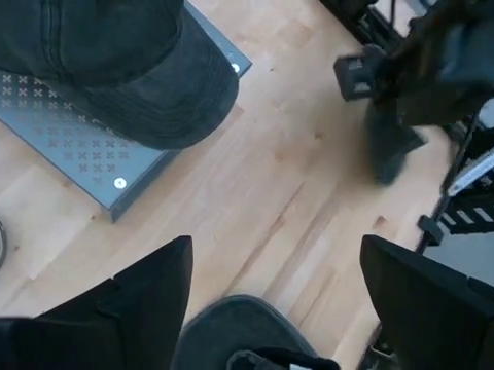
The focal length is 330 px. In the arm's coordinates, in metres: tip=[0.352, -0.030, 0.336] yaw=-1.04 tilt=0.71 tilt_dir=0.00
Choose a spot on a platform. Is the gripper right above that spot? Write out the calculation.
Platform: at (67, 144)
Going straight down, the gripper lands at: (143, 265)
Gap right in the image ≈ -0.087 m
Gap up in the image ≈ 0.099 m
Image right, in the arm's axes = (cos(yaw), sin(yaw)) = (cos(-1.04), sin(-1.04)) = (0.506, -0.862)
Image up, in the arm's axes = (-sin(yaw), cos(yaw)) = (0.862, 0.506)
Move = gap right · image right + gap up · image up = -0.087 · (0.506, -0.862) + 0.099 · (0.862, 0.506) = (0.041, 0.125) m
New position = tip + move = (0.352, -0.030) + (0.041, 0.125) = (0.393, 0.095) m
Distance to move = √(0.041² + 0.125²) = 0.132 m
Lined up (within 0.02 m)? 0.132 ≥ 0.02, so no
